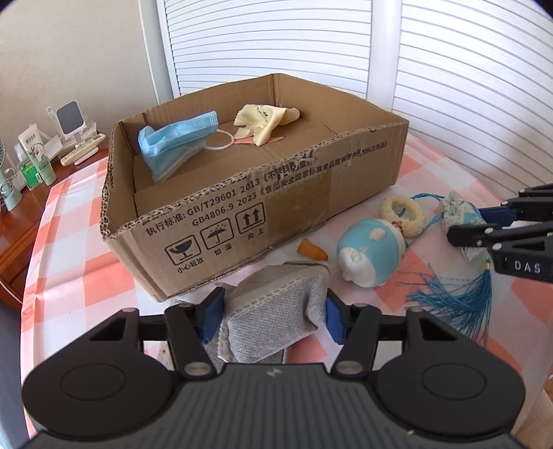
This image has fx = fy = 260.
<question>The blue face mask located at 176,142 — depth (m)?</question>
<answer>approximately 0.240m</answer>
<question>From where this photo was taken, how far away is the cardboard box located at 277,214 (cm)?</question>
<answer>approximately 17.9cm</answer>
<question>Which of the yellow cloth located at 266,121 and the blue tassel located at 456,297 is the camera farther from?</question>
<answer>the yellow cloth</answer>
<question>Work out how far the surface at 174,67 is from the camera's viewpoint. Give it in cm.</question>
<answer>approximately 74.1cm</answer>
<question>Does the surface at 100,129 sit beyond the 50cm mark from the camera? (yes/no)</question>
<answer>yes</answer>
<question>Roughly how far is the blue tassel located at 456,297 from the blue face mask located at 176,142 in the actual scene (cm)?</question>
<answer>approximately 29.2cm</answer>
